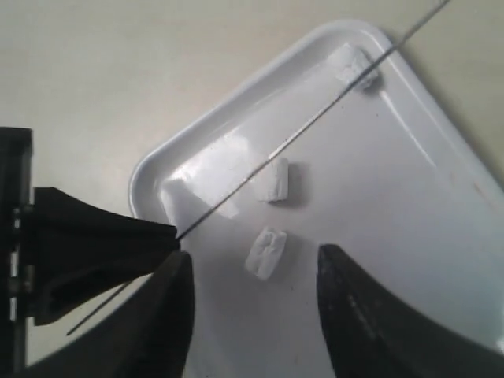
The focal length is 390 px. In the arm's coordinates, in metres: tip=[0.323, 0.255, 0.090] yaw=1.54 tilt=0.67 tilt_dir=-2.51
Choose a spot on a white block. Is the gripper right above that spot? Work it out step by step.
White block: at (266, 250)
Going straight down, the gripper lands at: (335, 261)
Gap right in the picture ≈ -0.042 m
Gap up in the picture ≈ 0.006 m
Picture right, in the arm's axes = (cos(yaw), sin(yaw)) = (cos(1.54), sin(1.54)) = (0.031, 1.000)
Picture up, in the arm's axes = (-sin(yaw), cos(yaw)) = (-1.000, 0.031)
Move = gap right · picture right + gap up · picture up = -0.042 · (0.031, 1.000) + 0.006 · (-1.000, 0.031) = (-0.007, -0.042) m
Target = tip + move = (0.323, 0.255) + (-0.007, -0.042) = (0.316, 0.213) m
Length of the move = √((-0.007)² + (-0.042)²) = 0.043 m
Lined up (within 0.02 m)? 0.043 ≥ 0.02, so no
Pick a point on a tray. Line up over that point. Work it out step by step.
Tray: at (387, 185)
Going straight down, the gripper lands at: (335, 261)
Gap right in the picture ≈ 0.030 m
Gap up in the picture ≈ 0.043 m
Picture right, in the arm's axes = (cos(yaw), sin(yaw)) = (cos(1.54), sin(1.54)) = (0.031, 1.000)
Picture up, in the arm's axes = (-sin(yaw), cos(yaw)) = (-1.000, 0.031)
Move = gap right · picture right + gap up · picture up = 0.030 · (0.031, 1.000) + 0.043 · (-1.000, 0.031) = (-0.042, 0.031) m
Target = tip + move = (0.323, 0.255) + (-0.042, 0.031) = (0.281, 0.286) m
Length of the move = √((-0.042)² + 0.031²) = 0.052 m
Already lined up (within 0.02 m)? 0.052 ≥ 0.02, so no
